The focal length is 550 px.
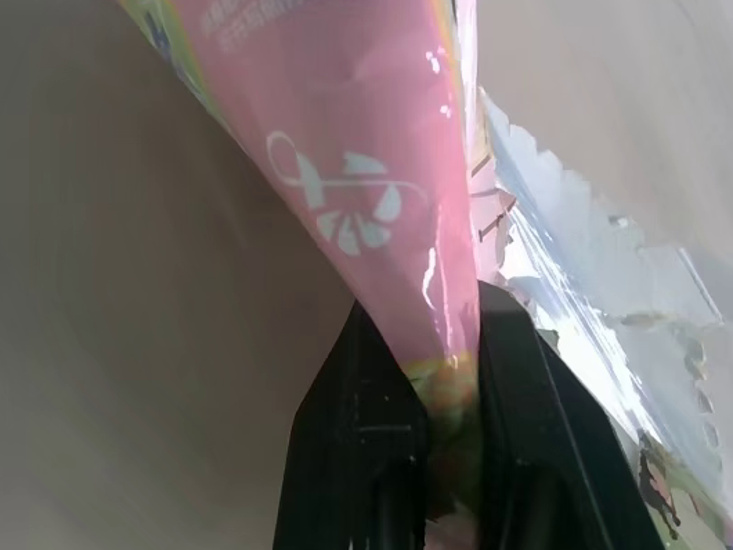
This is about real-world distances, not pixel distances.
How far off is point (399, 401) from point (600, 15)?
0.189 meters

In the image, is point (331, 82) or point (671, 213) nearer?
point (331, 82)

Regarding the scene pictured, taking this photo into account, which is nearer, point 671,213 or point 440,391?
point 440,391

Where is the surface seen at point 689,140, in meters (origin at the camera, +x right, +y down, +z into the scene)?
(0.125, -0.052, 0.205)

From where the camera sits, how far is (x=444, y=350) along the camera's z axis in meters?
0.061

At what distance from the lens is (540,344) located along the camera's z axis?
0.068 metres

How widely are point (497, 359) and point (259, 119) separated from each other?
1.52 inches

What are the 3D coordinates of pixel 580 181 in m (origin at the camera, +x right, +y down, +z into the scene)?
(0.063, -0.028, 0.159)

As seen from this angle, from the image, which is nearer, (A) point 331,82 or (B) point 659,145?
(A) point 331,82

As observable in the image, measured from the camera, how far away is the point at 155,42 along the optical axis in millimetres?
73

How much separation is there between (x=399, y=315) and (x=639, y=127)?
0.167 metres

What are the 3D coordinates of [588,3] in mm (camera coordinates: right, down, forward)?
(79, -97, 189)

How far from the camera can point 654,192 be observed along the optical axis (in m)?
0.182

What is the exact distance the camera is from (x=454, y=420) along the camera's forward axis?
0.064 m

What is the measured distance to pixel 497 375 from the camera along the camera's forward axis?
62mm

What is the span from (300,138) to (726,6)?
0.930 ft

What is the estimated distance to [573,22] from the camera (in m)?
0.181

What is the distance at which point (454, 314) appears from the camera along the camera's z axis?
6.2 cm

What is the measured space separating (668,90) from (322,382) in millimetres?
206

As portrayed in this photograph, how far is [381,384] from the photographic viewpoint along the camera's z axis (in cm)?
6.0
